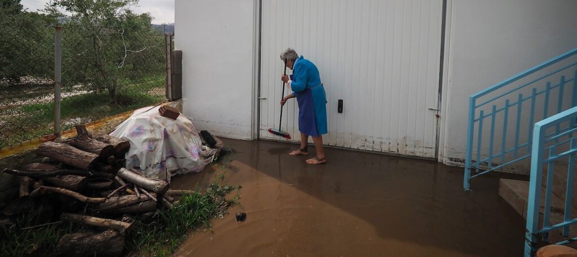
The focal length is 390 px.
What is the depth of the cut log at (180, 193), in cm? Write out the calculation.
Opposite edges: (166, 192), (195, 192)
Physical span: about 31.2 cm
Span in the image = 195 - 166 = 29 px
Distance = focal length * physical span / span in the image = 390 * 31.2 / 29 = 419.6 cm
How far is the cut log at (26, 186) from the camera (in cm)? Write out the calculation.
Opposite edges: (26, 176), (25, 196)
Physical span: about 19.1 cm
Span in the image = sqrt((26 - 25)^2 + (196 - 176)^2) = 20 px
Distance = focal length * physical span / span in the image = 390 * 19.1 / 20 = 372.5 cm
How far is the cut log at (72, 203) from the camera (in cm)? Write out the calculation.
Opposite edges: (57, 200), (85, 205)
Physical span: about 27.2 cm
Span in the image = sqrt((85 - 57)^2 + (205 - 200)^2) = 28 px
Distance = focal length * physical span / span in the image = 390 * 27.2 / 28 = 378.9 cm
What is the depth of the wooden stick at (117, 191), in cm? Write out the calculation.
Opposite edges: (105, 198), (127, 184)
Physical span: about 25.1 cm
Span in the image = sqrt((127 - 105)^2 + (198 - 184)^2) = 26 px
Distance = focal length * physical span / span in the image = 390 * 25.1 / 26 = 376.5 cm
